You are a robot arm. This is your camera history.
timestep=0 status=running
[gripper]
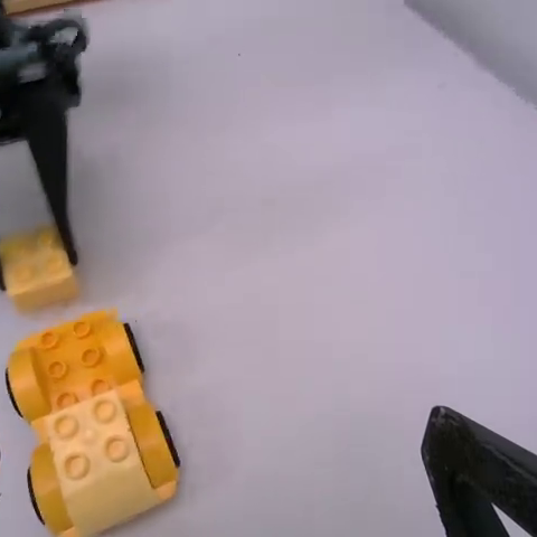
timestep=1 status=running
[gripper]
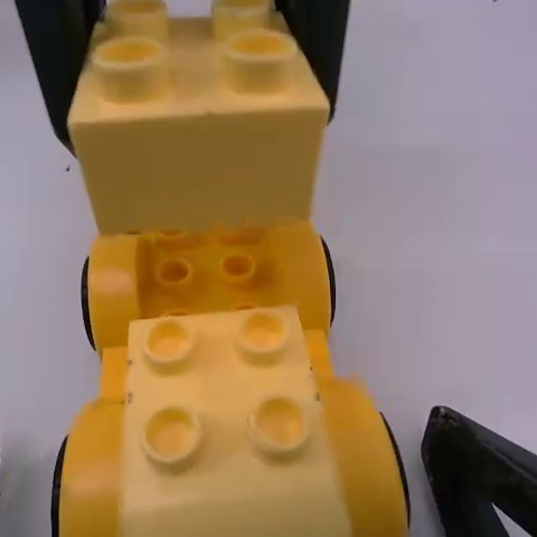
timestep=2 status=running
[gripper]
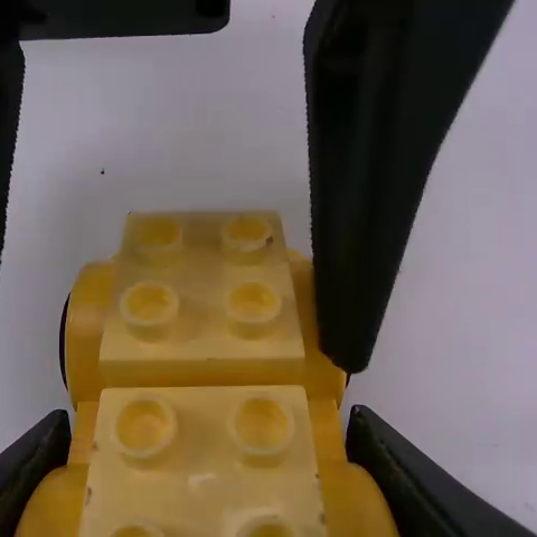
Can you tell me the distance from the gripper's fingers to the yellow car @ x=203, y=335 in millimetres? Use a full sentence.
The distance from the fingertips to the yellow car @ x=203, y=335 is 34 mm.
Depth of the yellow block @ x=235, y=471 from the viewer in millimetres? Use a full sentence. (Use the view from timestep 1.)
The camera sees the yellow block @ x=235, y=471 at a depth of 66 mm.
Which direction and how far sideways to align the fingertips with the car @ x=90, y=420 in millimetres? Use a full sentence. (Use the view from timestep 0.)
The sideways correction needed to align the end effector with the car @ x=90, y=420 is 49 mm to the left.
